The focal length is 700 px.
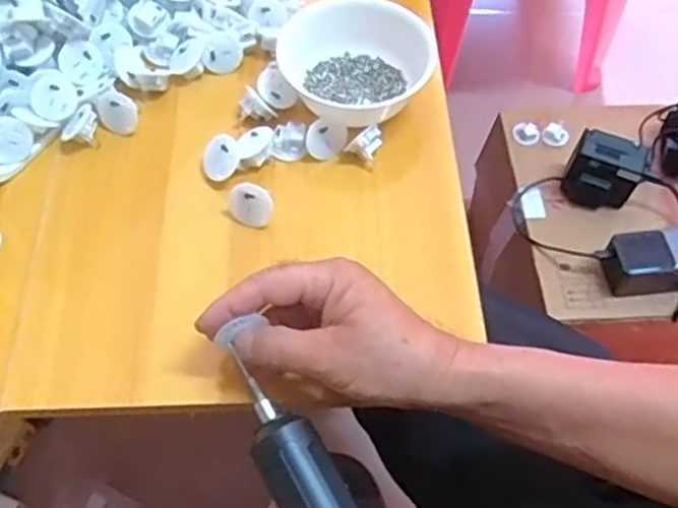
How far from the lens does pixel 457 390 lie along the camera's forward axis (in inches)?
14.53

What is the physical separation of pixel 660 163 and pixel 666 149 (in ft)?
0.10

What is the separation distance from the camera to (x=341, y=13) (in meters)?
0.55

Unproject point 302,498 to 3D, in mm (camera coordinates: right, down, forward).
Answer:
(-18, 123, 350)

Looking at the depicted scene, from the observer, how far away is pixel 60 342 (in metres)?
0.44

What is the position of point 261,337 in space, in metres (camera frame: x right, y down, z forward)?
(-0.043, 0.047, 0.391)

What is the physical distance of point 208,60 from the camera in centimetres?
55.8

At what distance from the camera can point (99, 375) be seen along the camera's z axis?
16.94 inches

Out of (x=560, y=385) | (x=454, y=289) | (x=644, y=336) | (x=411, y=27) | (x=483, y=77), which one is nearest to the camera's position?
(x=560, y=385)

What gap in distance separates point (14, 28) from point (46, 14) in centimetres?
2.5

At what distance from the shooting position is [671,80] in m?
1.49

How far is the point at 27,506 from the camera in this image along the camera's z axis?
0.84m

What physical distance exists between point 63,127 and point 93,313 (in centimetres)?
15.3

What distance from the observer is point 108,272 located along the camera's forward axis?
472mm

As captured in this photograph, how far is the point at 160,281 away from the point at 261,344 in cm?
11.6

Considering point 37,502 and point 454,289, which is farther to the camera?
point 37,502

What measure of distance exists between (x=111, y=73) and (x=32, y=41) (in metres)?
0.06

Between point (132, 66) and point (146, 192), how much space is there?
11.0 centimetres

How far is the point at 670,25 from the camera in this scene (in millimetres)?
1391

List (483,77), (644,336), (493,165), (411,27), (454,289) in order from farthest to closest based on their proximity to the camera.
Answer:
(483,77)
(493,165)
(644,336)
(411,27)
(454,289)

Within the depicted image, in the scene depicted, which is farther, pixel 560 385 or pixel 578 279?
pixel 578 279

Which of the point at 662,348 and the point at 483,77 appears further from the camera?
the point at 483,77

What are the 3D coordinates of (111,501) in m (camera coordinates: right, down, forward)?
(-0.254, 0.276, 0.777)
